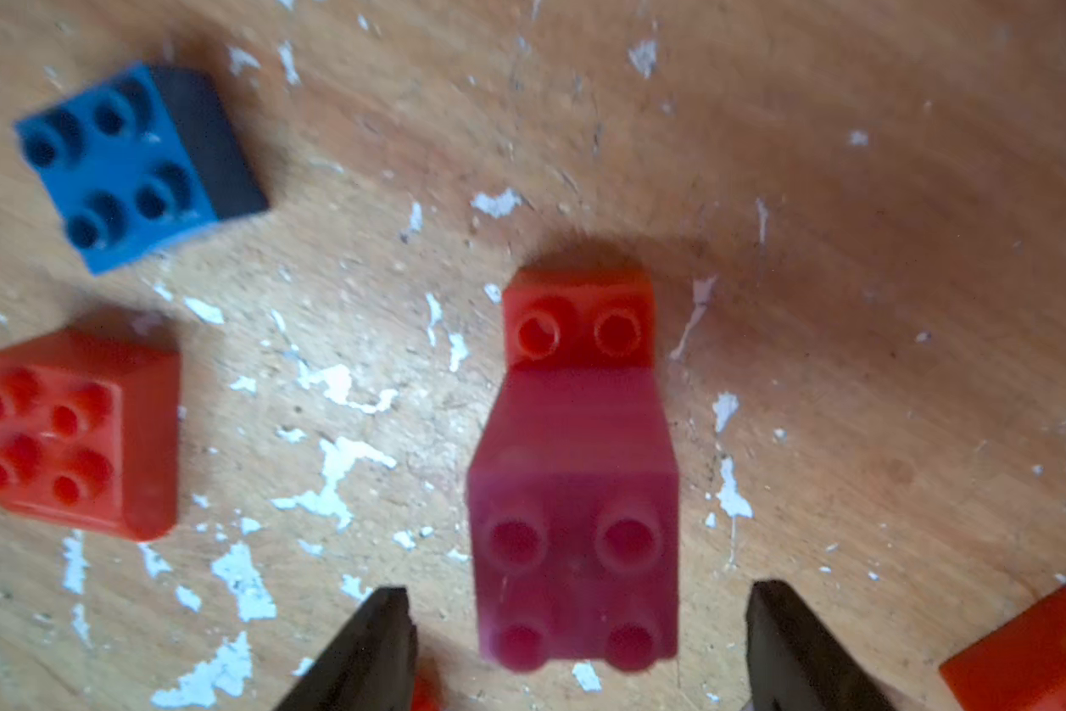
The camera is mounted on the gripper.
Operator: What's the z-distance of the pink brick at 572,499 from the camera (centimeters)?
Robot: About 8.2 centimeters.
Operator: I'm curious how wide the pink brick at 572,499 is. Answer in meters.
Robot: About 0.030 meters.
